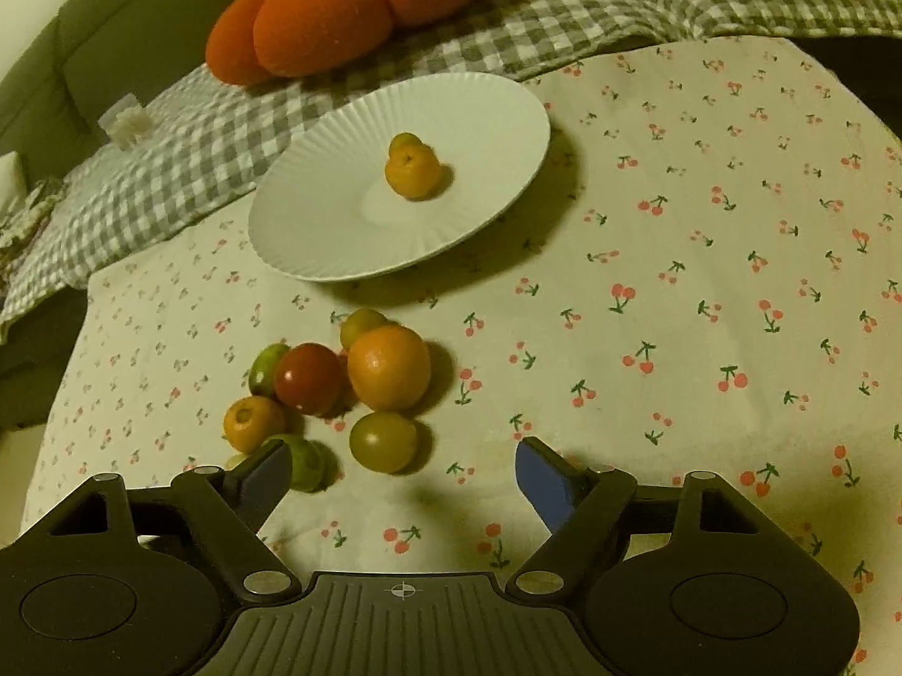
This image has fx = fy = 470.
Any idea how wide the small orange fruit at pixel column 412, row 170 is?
3.6 cm

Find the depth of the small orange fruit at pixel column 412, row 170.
28.9 cm

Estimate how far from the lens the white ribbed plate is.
32.1 cm

